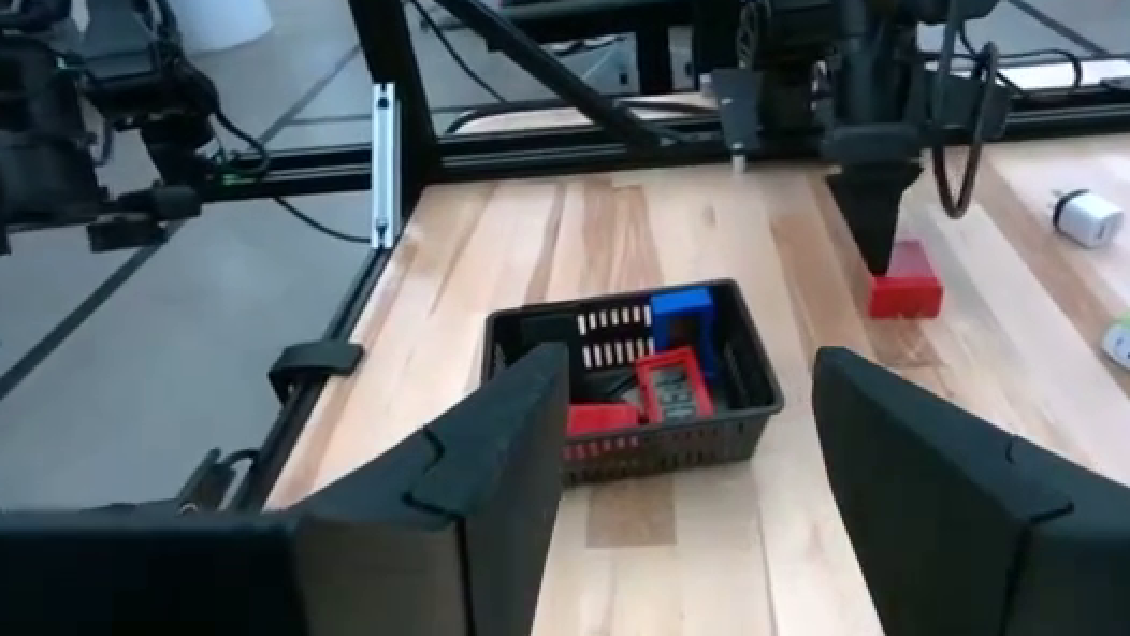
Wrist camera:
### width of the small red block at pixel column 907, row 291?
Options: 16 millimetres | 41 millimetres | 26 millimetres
41 millimetres

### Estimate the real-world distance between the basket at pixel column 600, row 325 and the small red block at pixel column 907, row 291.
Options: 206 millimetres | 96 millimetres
206 millimetres

